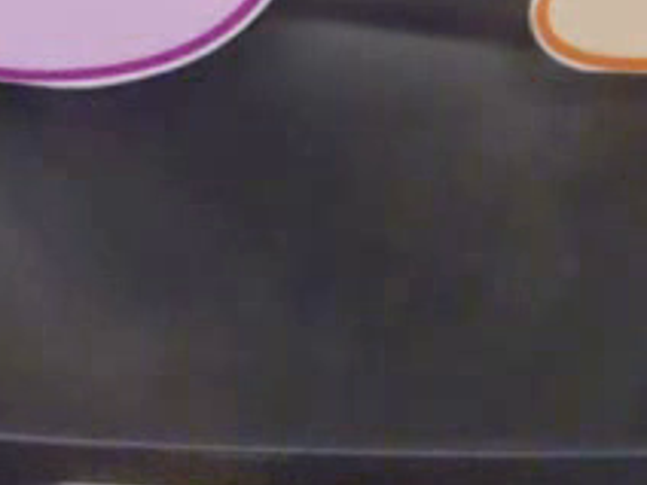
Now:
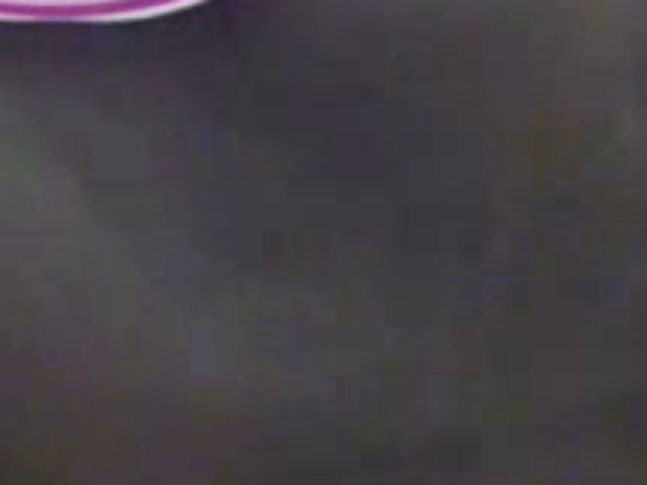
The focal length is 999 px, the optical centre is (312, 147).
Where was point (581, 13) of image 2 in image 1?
[483, 111]
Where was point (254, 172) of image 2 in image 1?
[176, 231]
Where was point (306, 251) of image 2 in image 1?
[218, 302]
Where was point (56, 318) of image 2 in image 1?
out of view
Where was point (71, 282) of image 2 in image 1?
[3, 316]
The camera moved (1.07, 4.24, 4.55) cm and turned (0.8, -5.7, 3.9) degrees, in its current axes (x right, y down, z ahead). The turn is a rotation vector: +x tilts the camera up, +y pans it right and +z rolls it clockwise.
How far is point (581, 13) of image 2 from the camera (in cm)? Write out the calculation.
Match in image 1: (483, 111)
Lens distortion: too large to triangulate
Depth by eye ≈ 39.3 cm
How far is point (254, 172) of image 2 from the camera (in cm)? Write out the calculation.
Match in image 1: (176, 231)
Lens distortion: too large to triangulate
Depth by eye ≈ 42.4 cm
